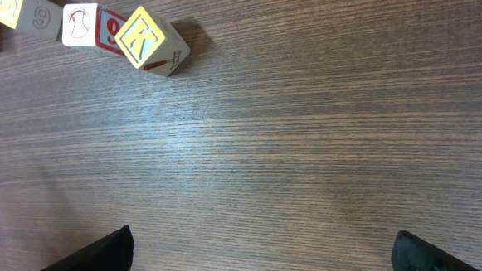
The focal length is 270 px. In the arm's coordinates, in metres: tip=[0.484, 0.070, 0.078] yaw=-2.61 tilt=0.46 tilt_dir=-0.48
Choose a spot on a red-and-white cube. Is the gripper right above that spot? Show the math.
Red-and-white cube: at (93, 22)
Where the gripper would land: (296, 192)
Gap right in the image ≈ -0.139 m
Gap up in the image ≈ 0.115 m
Image right, in the arm's axes = (cos(yaw), sin(yaw)) = (cos(-2.61), sin(-2.61)) = (-0.862, -0.507)
Image up, in the arm's axes = (-sin(yaw), cos(yaw)) = (0.507, -0.862)
Move = gap right × image right + gap up × image up = -0.139 × (-0.862, -0.507) + 0.115 × (0.507, -0.862) = (0.178, -0.029) m
Goal = tip + move = (0.484, 0.070) + (0.178, -0.029) = (0.662, 0.041) m
Length of the move = √(0.178² + (-0.029)²) = 0.180 m
Lined up (within 0.02 m)? 0.180 ≥ 0.02, so no
